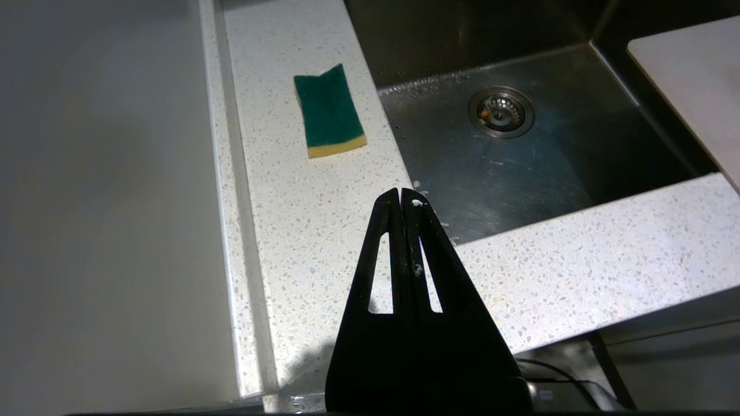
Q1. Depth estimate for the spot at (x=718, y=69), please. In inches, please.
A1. 18.2 inches.

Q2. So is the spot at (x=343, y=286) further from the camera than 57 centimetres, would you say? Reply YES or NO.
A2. NO.

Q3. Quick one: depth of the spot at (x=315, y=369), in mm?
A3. 301 millimetres.

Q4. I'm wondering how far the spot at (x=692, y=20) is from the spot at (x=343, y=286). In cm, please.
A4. 64.5 centimetres.

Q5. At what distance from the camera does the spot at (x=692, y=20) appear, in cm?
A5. 55.3 centimetres.

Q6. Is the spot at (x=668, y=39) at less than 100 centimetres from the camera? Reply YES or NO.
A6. YES.

